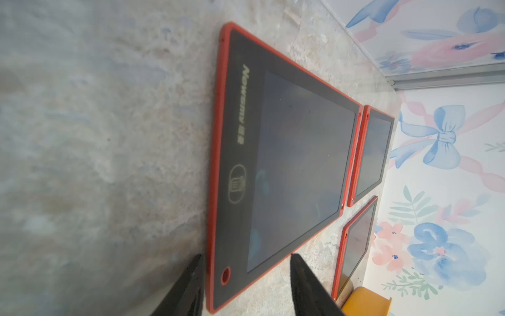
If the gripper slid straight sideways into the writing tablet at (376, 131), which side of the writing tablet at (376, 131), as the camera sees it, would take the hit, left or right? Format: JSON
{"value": "left"}
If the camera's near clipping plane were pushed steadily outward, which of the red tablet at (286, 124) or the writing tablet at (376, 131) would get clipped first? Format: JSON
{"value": "the red tablet"}
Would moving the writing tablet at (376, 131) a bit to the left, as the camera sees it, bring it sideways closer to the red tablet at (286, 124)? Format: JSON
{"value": "yes"}
